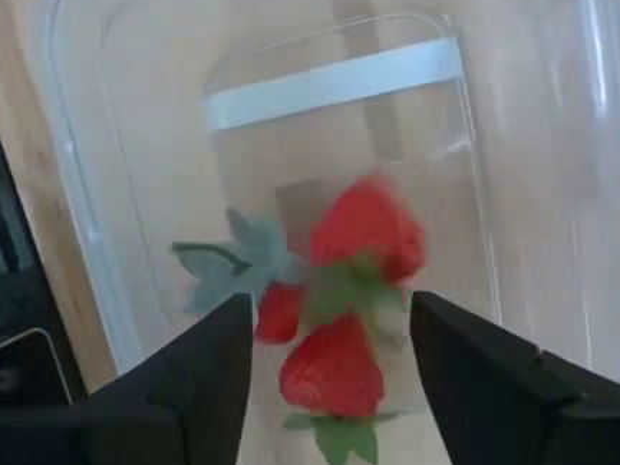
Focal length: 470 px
> Using the camera's axis convention (x right, y down, z forward), give the vector in inches that goes from the gripper's fingertips to the tupperware.
(2.7, -1.3, 1.2)
